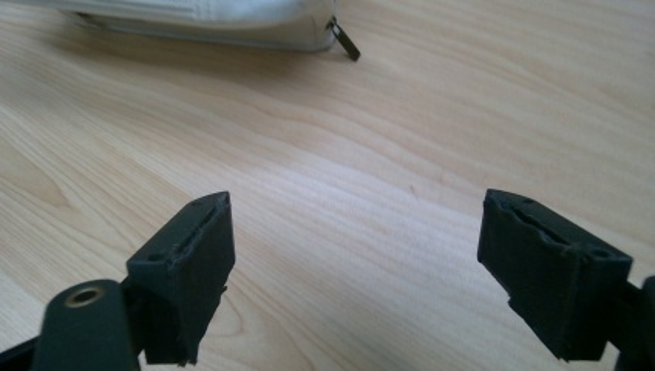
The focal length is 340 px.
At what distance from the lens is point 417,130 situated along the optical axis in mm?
212

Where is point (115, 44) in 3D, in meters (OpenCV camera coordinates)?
(-0.158, -0.105, 0.248)

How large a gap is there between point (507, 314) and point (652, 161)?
0.142 metres

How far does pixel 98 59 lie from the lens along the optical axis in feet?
0.783

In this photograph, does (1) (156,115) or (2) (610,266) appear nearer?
(2) (610,266)

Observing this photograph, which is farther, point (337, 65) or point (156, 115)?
point (337, 65)

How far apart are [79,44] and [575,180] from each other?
1.145ft

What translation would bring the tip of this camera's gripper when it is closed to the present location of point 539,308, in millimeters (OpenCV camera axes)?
(38, 21, -38)

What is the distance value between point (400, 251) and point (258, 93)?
0.447ft

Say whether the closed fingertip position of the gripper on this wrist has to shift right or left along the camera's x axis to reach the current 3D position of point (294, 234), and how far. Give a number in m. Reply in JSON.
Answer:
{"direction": "left", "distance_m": 0.026}

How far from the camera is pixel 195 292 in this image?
72mm

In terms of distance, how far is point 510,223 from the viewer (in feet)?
0.271

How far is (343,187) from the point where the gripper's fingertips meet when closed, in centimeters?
7.8

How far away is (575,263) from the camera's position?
0.064 m

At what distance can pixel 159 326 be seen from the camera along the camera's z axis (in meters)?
0.066

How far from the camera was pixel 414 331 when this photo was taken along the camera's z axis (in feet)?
0.502

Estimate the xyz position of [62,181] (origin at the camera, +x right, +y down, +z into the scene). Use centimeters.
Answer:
(-14.9, -0.2, 18.7)

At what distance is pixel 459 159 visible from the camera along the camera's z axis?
201mm

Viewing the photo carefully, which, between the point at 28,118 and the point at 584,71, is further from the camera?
the point at 584,71

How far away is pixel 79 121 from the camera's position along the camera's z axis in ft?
0.687

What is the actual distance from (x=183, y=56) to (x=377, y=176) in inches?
6.56

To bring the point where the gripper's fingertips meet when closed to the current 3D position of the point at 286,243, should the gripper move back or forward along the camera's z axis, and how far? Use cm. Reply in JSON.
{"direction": "forward", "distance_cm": 6.1}

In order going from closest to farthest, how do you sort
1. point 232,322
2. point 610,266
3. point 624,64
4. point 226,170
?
point 610,266 < point 232,322 < point 226,170 < point 624,64

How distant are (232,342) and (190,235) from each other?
9.7 centimetres

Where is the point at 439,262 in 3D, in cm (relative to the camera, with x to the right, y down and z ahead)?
(5.7, 3.9, 17.0)

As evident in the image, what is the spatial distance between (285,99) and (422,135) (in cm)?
9.2

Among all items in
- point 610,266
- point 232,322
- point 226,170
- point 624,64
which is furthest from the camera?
point 624,64
